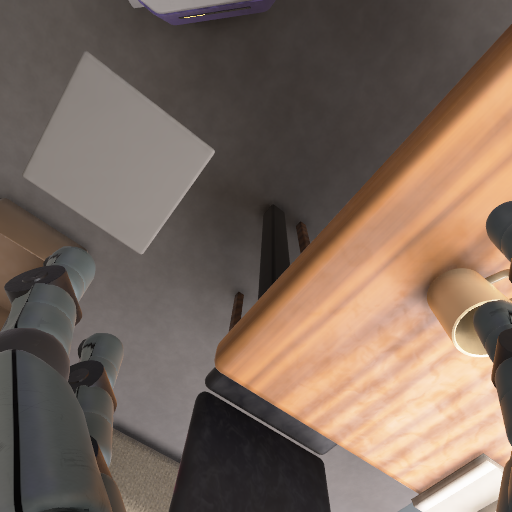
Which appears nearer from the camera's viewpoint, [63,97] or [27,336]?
[27,336]

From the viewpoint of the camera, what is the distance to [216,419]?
94.1cm

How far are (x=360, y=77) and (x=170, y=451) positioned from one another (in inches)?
70.39

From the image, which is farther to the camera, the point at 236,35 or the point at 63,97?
the point at 236,35

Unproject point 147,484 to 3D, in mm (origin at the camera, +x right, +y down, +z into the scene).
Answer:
(-467, 983, 1619)

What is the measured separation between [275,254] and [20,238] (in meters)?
0.859

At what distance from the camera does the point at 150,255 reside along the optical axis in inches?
54.55

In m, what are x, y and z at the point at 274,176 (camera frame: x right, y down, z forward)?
(0.061, -0.263, 1.247)

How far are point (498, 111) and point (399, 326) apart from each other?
308 mm

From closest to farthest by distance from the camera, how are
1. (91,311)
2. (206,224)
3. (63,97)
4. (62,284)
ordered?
(62,284), (63,97), (206,224), (91,311)

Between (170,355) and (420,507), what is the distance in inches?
43.08

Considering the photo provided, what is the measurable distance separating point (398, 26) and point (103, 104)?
968 mm

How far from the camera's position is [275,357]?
0.595 meters

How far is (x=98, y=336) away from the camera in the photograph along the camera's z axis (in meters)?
0.143

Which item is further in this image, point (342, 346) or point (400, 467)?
point (400, 467)

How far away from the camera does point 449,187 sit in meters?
0.473

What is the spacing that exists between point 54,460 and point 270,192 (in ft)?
4.088

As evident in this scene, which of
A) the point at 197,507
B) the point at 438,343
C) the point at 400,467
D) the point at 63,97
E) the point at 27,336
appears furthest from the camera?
the point at 197,507

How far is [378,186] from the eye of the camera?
48.8cm

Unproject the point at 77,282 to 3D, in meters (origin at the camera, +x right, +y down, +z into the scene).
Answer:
(-0.055, 0.008, 0.117)

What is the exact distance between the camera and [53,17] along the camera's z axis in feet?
3.546

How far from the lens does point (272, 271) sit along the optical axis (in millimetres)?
823

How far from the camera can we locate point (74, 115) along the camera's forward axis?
1.465 ft
